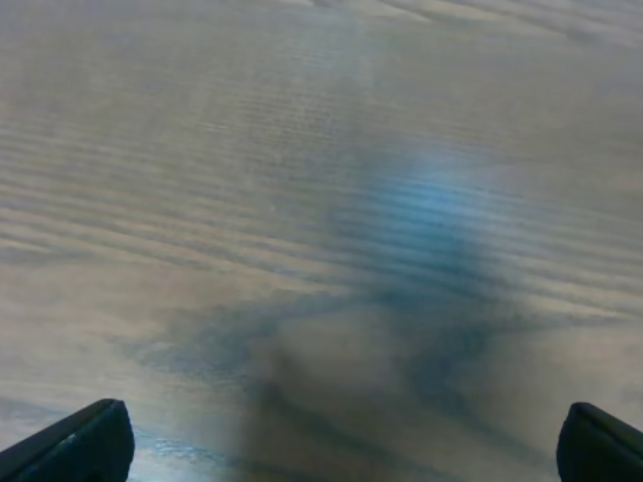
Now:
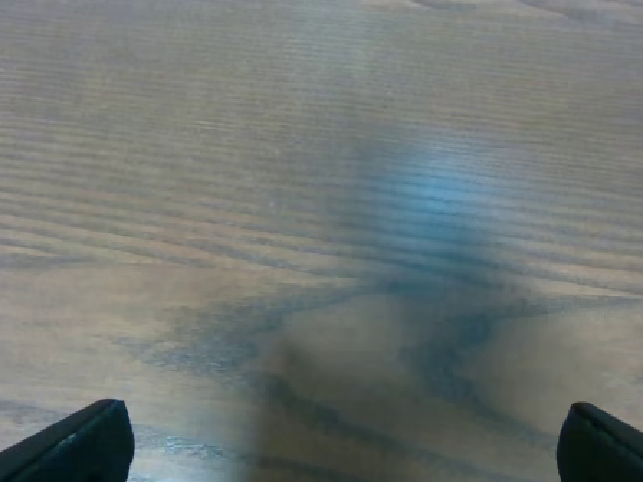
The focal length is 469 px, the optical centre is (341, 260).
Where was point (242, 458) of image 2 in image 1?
[232, 463]
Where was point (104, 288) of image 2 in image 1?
[99, 286]
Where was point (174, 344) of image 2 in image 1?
[168, 345]
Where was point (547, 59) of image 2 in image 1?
[548, 79]
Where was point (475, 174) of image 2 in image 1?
[474, 189]
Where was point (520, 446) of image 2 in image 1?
[508, 461]
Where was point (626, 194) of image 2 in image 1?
[620, 216]
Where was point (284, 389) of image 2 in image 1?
[276, 395]
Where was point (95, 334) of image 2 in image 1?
[89, 332]
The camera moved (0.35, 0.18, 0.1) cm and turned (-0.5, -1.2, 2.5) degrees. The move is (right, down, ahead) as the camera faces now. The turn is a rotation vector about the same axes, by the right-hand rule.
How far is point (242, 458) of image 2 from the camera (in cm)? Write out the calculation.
In image 1: (232, 463)
Lens distortion: small
Without the rotation = (232, 463) rotated by (0.5, 1.2, -2.5) degrees = (251, 462)
Shift in x = 251 − 242 = 9 px, too small to triangulate
Estimated depth ≈ 17.7 cm
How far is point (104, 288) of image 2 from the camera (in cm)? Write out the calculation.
In image 1: (99, 286)
Lens distortion: small
Without the rotation = (99, 286) rotated by (0.5, 1.2, -2.5) degrees = (113, 292)
Shift in x = 113 − 104 = 9 px, too small to triangulate
Estimated depth ≈ 20.1 cm
